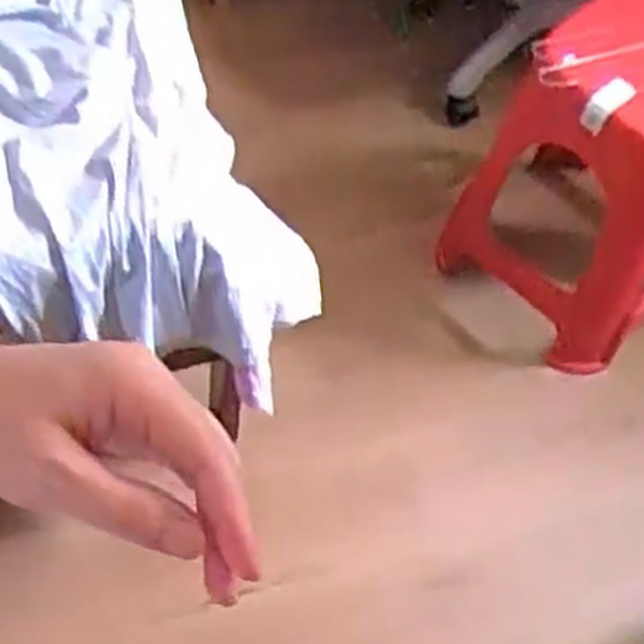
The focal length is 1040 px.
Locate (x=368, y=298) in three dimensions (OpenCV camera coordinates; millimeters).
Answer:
(94, -46, 2127)

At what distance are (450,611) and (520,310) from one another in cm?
61.4

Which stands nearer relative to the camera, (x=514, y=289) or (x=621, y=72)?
(x=621, y=72)

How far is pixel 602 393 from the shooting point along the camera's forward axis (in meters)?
1.70

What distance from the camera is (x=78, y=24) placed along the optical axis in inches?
48.57

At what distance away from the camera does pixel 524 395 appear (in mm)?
1693

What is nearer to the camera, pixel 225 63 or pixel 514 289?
pixel 514 289

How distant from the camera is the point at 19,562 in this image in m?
1.54

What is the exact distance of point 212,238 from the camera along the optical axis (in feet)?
3.92

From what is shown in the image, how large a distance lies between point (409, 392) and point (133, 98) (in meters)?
0.73

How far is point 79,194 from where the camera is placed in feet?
3.83

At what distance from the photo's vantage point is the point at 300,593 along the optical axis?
156.8 cm

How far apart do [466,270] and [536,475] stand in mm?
546

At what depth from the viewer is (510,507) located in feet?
5.21

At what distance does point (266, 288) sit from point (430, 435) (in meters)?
0.51

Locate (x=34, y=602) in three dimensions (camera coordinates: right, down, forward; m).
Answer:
(-0.439, 0.427, 1.531)

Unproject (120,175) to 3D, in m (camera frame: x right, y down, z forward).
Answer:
(-0.222, -0.160, 1.153)

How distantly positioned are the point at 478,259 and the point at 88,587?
961mm

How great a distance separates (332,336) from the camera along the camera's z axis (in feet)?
5.79

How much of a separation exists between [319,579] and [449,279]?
28.64 inches

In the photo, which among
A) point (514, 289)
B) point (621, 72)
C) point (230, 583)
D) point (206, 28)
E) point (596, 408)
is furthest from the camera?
point (206, 28)

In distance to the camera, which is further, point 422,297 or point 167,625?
point 422,297

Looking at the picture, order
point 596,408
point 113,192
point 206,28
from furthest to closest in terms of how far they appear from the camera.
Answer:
point 206,28 → point 596,408 → point 113,192
